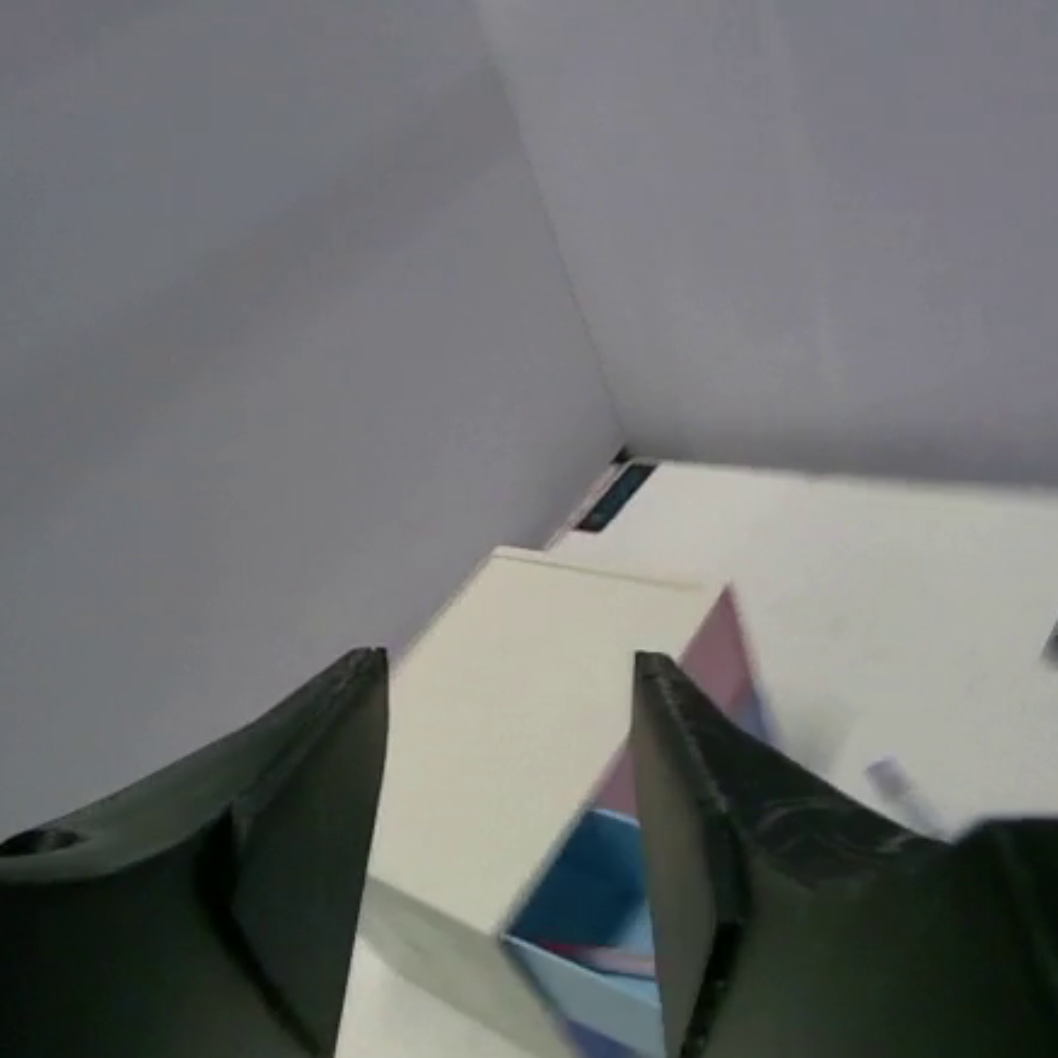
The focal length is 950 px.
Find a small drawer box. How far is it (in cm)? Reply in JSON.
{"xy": [506, 907], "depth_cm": 40.7}
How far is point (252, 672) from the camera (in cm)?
67.9
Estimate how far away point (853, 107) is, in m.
0.646
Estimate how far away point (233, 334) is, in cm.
62.8
